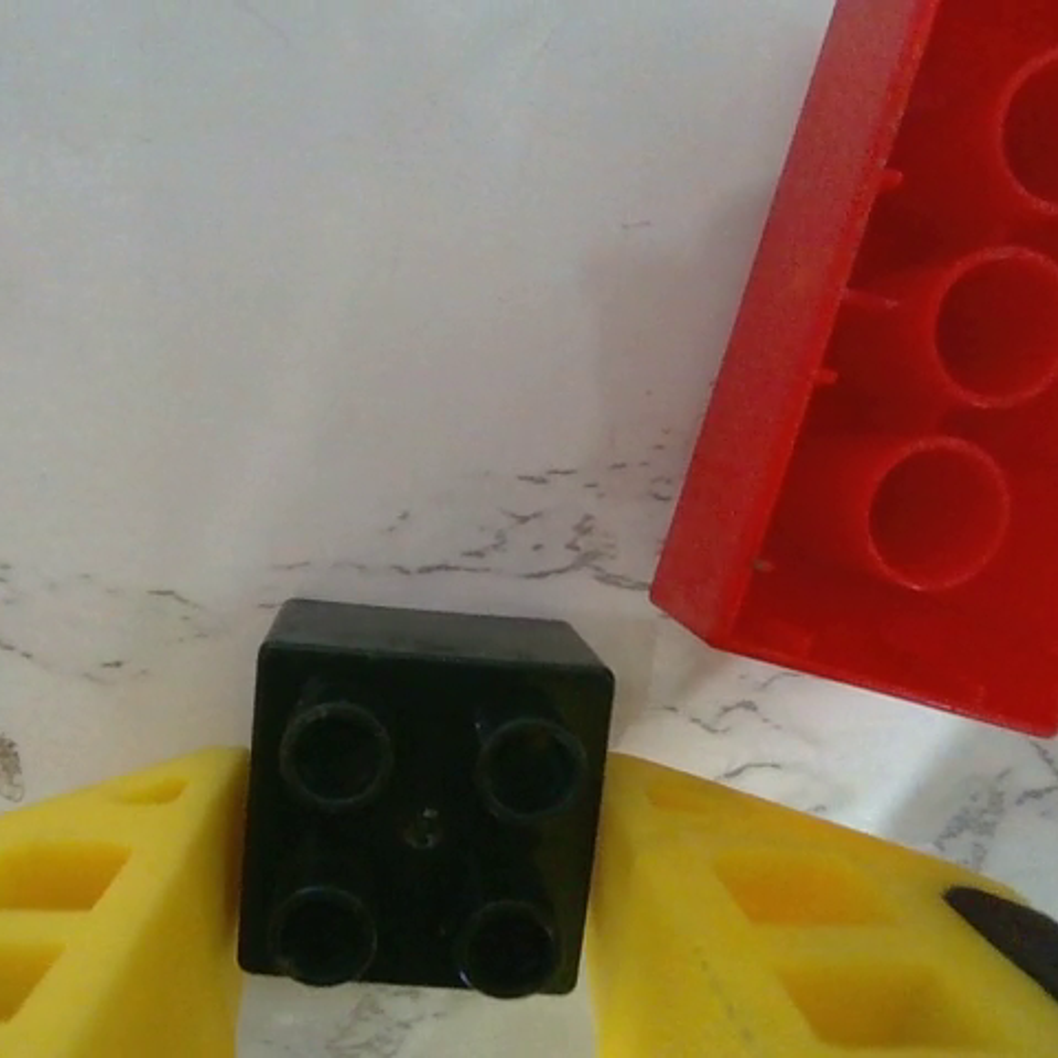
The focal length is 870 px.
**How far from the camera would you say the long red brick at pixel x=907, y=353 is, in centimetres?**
7.1 centimetres

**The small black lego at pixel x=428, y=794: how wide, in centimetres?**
3.2 centimetres

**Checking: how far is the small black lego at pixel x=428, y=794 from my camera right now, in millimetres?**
80 millimetres

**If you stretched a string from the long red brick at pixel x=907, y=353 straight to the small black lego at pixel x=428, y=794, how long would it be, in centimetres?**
5.6 centimetres

